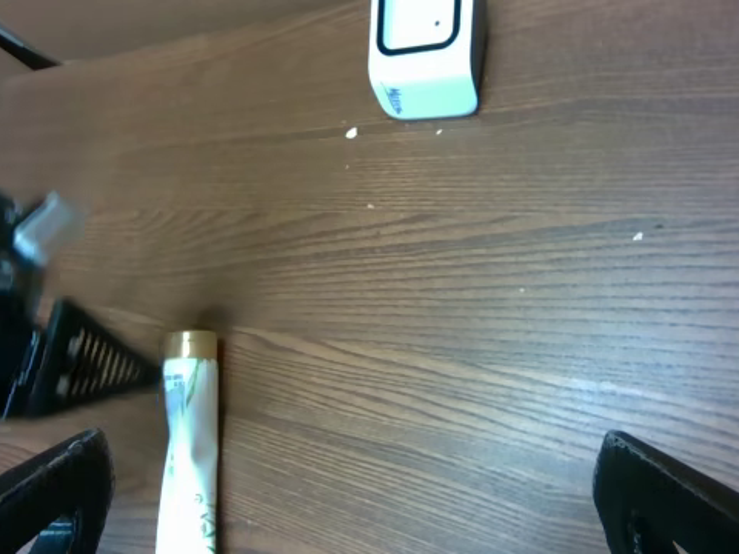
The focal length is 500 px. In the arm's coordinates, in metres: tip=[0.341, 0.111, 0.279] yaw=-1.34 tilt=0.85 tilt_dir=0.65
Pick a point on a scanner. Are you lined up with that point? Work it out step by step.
Scanner: pixel (425, 60)
Spot straight below the gripper: (527, 447)
Gap right in the image ≈ -0.041 m
Gap up in the image ≈ 0.296 m
Image right, in the arm's axes = (cos(yaw), sin(yaw)) = (cos(-1.34), sin(-1.34)) = (0.229, -0.973)
Image up, in the arm's axes = (-sin(yaw), cos(yaw)) = (0.973, 0.229)
Move = gap right × image right + gap up × image up = -0.041 × (0.229, -0.973) + 0.296 × (0.973, 0.229) = (0.279, 0.108) m
New position = tip + move = (0.341, 0.111) + (0.279, 0.108) = (0.620, 0.219) m
Length of the move = √(0.279² + 0.108²) = 0.299 m
Lined up (within 0.02 m)? 0.299 ≥ 0.02, so no
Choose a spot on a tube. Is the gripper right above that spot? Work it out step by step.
Tube: pixel (190, 451)
Spot straight below the gripper: (527, 447)
Gap right in the image ≈ -0.273 m
Gap up in the image ≈ -0.006 m
Image right, in the arm's axes = (cos(yaw), sin(yaw)) = (cos(-1.34), sin(-1.34)) = (0.229, -0.973)
Image up, in the arm's axes = (-sin(yaw), cos(yaw)) = (0.973, 0.229)
Move = gap right × image right + gap up × image up = -0.273 × (0.229, -0.973) + (-0.006) × (0.973, 0.229) = (-0.068, 0.264) m
New position = tip + move = (0.341, 0.111) + (-0.068, 0.264) = (0.273, 0.375) m
Length of the move = √((-0.068)² + 0.264²) = 0.273 m
Lined up (within 0.02 m)? 0.273 ≥ 0.02, so no
